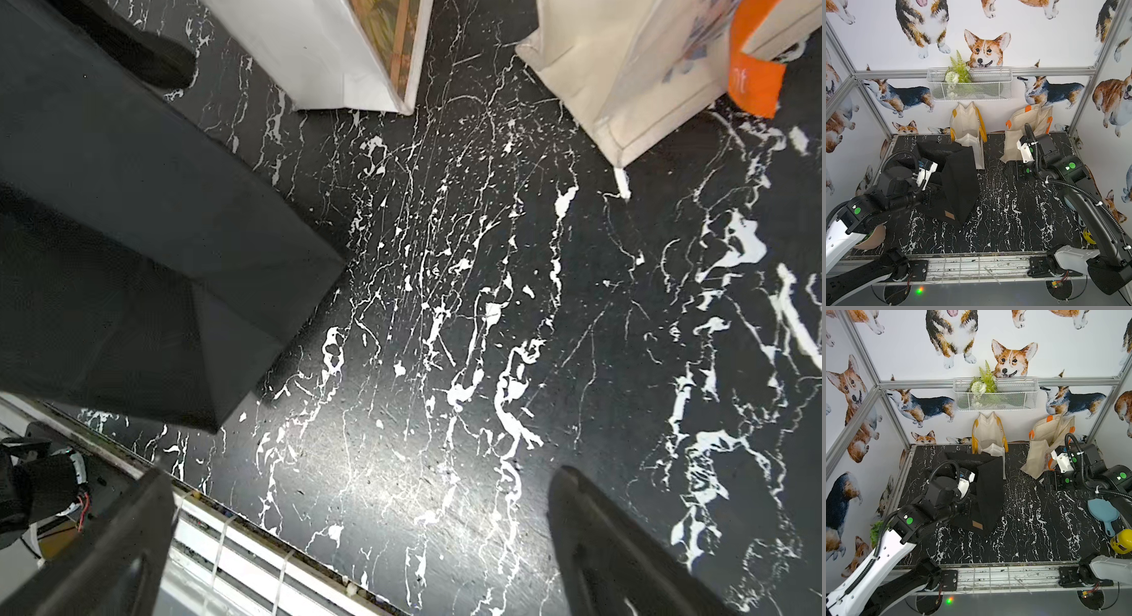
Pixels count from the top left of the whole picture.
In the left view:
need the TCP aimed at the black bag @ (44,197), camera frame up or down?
up
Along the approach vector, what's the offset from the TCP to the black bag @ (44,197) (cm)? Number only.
14.6
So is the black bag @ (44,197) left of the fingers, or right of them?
left
